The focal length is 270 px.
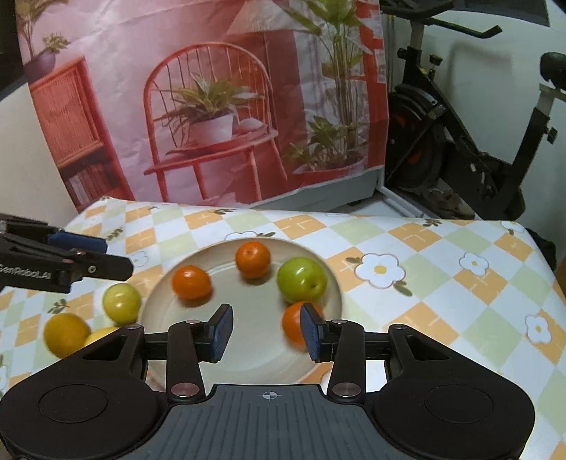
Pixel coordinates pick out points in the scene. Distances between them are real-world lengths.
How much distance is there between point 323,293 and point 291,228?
0.149 m

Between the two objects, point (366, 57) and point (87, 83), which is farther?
point (366, 57)

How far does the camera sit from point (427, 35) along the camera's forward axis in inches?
38.05

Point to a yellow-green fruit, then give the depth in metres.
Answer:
(122, 303), 0.247 metres

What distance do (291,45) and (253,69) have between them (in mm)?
161

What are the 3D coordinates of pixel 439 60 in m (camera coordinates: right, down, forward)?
(0.613, -0.663, 0.783)

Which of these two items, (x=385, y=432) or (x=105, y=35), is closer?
(x=385, y=432)

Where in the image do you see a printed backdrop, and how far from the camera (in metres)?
(205, 98), 0.760 metres

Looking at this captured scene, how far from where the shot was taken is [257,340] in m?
0.233

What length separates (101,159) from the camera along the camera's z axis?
0.699m

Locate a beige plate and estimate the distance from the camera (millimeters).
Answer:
(257, 359), 216 millimeters

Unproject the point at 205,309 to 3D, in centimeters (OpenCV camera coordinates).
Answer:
(-8.0, 8.2, 26.8)

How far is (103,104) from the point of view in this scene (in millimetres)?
623

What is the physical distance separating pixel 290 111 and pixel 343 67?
10.99 inches

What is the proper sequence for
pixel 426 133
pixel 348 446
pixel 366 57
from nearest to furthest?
pixel 348 446 → pixel 366 57 → pixel 426 133

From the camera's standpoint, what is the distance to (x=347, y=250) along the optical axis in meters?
0.326

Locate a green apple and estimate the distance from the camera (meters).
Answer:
(302, 279), 0.238 meters

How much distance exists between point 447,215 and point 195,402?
4.329ft

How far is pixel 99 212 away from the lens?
0.526m

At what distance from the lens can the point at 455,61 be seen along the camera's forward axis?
0.914 m

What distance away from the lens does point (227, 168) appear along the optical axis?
2.982 ft

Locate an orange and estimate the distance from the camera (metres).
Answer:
(292, 323), 0.216 metres
